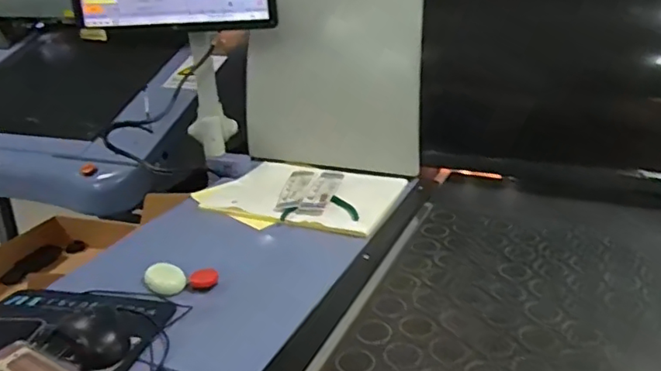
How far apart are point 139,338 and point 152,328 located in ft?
0.08

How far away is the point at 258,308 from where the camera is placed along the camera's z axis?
0.72 m

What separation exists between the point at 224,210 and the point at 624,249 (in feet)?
2.15

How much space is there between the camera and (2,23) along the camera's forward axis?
7.491 ft

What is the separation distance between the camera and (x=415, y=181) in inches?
44.42

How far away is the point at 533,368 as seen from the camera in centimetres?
60.7

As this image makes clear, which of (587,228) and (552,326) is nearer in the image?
(552,326)

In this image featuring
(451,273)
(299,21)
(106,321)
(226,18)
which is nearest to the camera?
(106,321)

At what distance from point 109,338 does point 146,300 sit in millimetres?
102

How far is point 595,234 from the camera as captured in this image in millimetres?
905

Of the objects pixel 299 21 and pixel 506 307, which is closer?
pixel 506 307

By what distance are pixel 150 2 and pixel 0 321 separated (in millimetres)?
634

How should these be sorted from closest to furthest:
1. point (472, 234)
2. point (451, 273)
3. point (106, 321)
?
point (106, 321), point (451, 273), point (472, 234)

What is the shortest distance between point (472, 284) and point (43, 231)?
3.779 feet

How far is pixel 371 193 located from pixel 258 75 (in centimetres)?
39.6

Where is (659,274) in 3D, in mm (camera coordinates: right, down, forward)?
(455, 122, 777)

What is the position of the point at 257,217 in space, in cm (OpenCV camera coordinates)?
(-12.6, 5.3, 100.6)

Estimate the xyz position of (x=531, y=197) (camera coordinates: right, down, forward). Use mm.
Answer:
(385, 22, 1071)

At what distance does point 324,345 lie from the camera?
2.137 ft

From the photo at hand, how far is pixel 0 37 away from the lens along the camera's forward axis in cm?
238.8

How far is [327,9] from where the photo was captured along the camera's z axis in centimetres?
127.7

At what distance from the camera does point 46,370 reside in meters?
0.46

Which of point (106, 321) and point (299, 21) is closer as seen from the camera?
point (106, 321)
